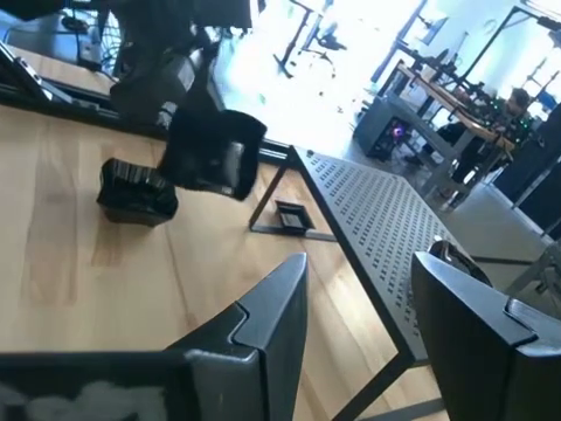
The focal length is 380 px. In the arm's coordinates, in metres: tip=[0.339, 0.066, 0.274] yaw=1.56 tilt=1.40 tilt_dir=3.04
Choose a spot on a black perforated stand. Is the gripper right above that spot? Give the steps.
Black perforated stand: at (385, 223)
Going straight down, the gripper lands: below the picture
Error right in the picture ≈ 0.136 m
Error up in the picture ≈ 0.313 m
Picture right, in the arm's axes = (cos(yaw), sin(yaw)) = (cos(1.56), sin(1.56)) = (0.011, 1.000)
Picture up, in the arm's axes = (-sin(yaw), cos(yaw)) = (-1.000, 0.011)
Move = error right × picture right + error up × picture up = 0.136 × (0.011, 1.000) + 0.313 × (-1.000, 0.011) = (-0.312, 0.139) m
New position = tip + move = (0.339, 0.066) + (-0.312, 0.139) = (0.027, 0.205) m
Length of the move = √((-0.312)² + 0.139²) = 0.342 m
Lined up (within 0.02 m)? 0.342 ≥ 0.02, so no
